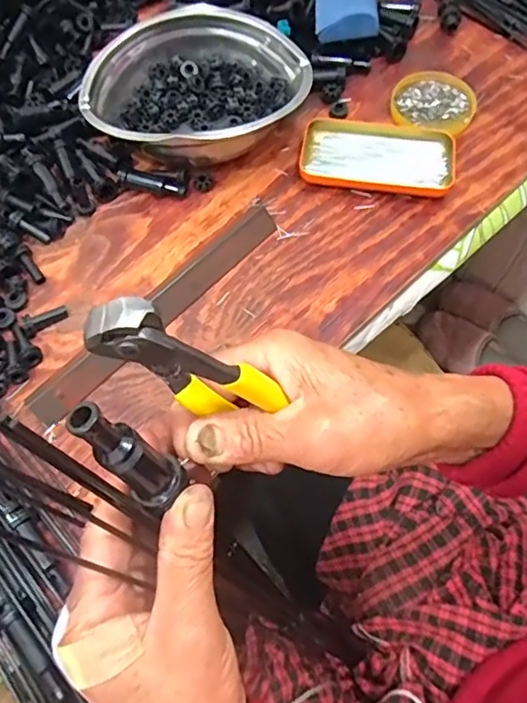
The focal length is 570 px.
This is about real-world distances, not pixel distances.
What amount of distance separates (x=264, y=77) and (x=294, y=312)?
27.2cm

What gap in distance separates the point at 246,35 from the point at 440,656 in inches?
23.16

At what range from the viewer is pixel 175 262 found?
1.691 feet

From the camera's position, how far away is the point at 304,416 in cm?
24.7

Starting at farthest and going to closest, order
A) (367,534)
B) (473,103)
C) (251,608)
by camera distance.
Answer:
(251,608), (473,103), (367,534)

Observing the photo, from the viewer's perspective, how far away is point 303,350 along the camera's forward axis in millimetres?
260

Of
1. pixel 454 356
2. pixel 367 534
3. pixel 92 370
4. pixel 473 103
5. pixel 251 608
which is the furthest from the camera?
pixel 454 356

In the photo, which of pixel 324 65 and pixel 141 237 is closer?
pixel 141 237

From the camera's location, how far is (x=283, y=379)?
257mm

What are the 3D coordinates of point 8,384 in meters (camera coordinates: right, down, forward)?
(-0.209, 0.027, 0.459)

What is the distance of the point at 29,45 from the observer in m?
0.609

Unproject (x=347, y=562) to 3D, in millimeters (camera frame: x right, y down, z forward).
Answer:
(78, 197, 542)

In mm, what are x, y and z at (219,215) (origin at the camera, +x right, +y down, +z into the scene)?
(-42, -130, 539)

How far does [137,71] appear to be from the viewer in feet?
1.950

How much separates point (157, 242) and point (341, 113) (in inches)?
9.52

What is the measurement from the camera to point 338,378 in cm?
25.4

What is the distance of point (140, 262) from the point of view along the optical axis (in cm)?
51.3

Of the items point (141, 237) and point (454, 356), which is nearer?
point (141, 237)

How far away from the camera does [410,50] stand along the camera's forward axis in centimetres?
63.3

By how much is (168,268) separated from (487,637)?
0.392 meters

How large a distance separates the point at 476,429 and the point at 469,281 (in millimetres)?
1209

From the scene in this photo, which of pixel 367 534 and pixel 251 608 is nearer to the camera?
pixel 367 534

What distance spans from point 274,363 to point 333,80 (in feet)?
1.473
